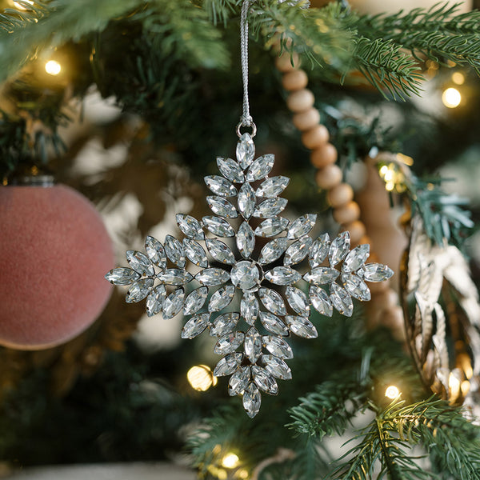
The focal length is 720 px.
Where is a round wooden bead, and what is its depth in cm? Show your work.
Location: (300, 101)
Edge pixels: (286, 106), (313, 95)
Size in pixels = sqrt((313 - 286)**2 + (106 - 95)**2) = 29 px
Actual size ~ 1.3 cm
Distance from the camera = focal length * actual size / size in pixels = 720 * 1.3 / 29 = 32.3 cm
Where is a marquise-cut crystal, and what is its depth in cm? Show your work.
Location: (246, 240)
Edge pixels: (245, 222), (246, 258)
Size in pixels = sqrt((246 - 245)**2 + (258 - 222)**2) = 36 px
Actual size ~ 1.5 cm
Distance from the camera = focal length * actual size / size in pixels = 720 * 1.5 / 36 = 30.0 cm
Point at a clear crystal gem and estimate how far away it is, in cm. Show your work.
Location: (251, 400)
Edge pixels: (251, 383), (251, 418)
Size in pixels = 418 - 383 = 35 px
Actual size ~ 1.4 cm
Distance from the camera = focal length * actual size / size in pixels = 720 * 1.4 / 35 = 28.8 cm
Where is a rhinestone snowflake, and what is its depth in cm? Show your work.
Location: (250, 275)
Edge pixels: (146, 239), (350, 309)
Size in pixels = sqrt((350 - 146)**2 + (309 - 239)**2) = 216 px
Actual size ~ 8.8 cm
Distance from the camera = focal length * actual size / size in pixels = 720 * 8.8 / 216 = 29.3 cm
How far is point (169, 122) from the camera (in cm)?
36.1
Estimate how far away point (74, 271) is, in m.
0.309
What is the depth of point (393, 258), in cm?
37.7
